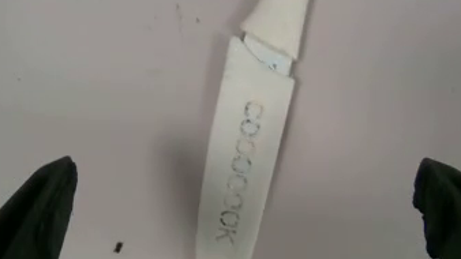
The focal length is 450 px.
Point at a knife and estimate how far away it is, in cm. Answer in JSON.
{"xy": [257, 85], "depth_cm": 16.6}
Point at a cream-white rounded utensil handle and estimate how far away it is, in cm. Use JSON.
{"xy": [276, 21], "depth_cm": 16.2}
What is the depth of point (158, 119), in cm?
17.0
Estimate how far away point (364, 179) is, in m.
0.169
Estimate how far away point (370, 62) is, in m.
0.165
